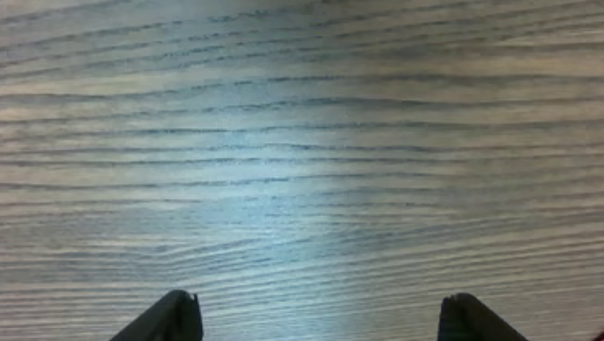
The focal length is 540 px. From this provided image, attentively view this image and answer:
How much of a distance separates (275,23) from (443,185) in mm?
84

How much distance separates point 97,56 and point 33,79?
0.89 inches

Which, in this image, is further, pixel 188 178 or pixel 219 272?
pixel 219 272

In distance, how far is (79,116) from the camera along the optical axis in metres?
0.173

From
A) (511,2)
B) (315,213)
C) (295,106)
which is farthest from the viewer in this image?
(315,213)

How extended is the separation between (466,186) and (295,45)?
0.268 ft

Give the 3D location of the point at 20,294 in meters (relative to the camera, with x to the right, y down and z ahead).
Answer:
(-0.113, 0.049, 0.223)

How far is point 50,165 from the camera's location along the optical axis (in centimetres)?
18.5

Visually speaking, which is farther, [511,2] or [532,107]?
[532,107]

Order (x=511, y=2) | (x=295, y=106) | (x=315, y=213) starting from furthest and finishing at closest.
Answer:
(x=315, y=213), (x=295, y=106), (x=511, y=2)

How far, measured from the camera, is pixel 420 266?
215 mm

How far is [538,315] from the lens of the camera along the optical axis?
0.766ft

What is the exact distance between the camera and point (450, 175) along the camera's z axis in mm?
188

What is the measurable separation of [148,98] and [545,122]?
13.0 cm

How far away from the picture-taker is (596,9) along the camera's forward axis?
0.152 meters

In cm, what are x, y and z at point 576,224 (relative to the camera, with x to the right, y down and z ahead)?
(10.5, 2.1, 20.2)

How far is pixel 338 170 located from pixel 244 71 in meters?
0.049

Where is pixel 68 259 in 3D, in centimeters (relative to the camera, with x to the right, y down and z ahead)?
(-9.0, 3.4, 21.1)

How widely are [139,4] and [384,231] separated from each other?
4.63 inches

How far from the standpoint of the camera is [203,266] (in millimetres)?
214

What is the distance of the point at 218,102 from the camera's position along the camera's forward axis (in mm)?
171

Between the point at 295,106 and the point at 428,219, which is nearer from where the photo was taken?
the point at 295,106

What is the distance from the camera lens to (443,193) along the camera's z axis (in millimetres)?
193
